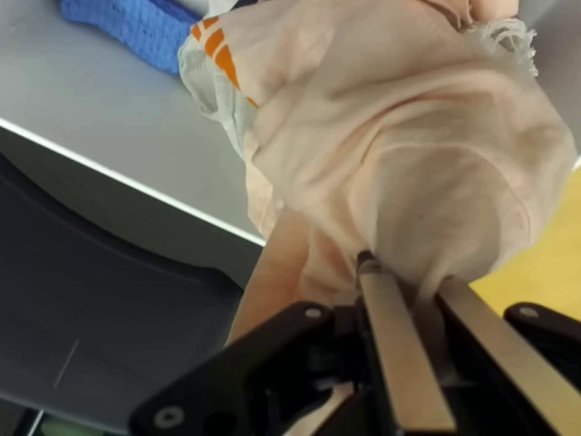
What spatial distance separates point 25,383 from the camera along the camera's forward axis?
0.599 metres

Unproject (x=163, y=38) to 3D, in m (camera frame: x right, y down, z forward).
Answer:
(-0.103, -0.146, 0.367)

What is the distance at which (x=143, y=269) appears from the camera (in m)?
0.747

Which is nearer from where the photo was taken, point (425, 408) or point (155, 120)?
point (425, 408)

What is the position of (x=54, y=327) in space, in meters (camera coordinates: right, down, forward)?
(-0.333, 0.155, 0.642)

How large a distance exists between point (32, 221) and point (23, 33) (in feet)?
1.288

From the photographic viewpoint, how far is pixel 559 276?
1.929 ft

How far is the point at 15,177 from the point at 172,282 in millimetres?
277

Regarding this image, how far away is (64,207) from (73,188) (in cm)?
4.2

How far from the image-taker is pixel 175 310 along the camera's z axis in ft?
2.449

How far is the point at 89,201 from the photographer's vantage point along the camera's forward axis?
2.333 ft

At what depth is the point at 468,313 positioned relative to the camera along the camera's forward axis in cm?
10.7

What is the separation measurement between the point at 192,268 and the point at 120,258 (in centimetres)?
11.7

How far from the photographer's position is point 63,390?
24.71 inches

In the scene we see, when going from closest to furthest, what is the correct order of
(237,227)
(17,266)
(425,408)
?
(425,408) < (237,227) < (17,266)

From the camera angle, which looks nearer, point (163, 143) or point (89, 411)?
point (163, 143)

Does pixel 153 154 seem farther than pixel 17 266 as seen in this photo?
No

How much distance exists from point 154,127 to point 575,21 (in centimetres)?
33.7

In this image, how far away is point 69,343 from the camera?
0.650 metres

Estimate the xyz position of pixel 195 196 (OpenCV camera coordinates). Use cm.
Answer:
(-7.2, -1.6, 33.9)

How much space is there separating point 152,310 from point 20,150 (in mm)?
304

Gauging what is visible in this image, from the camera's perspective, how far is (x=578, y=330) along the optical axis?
10.0 centimetres

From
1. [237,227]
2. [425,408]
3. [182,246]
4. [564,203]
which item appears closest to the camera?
[425,408]
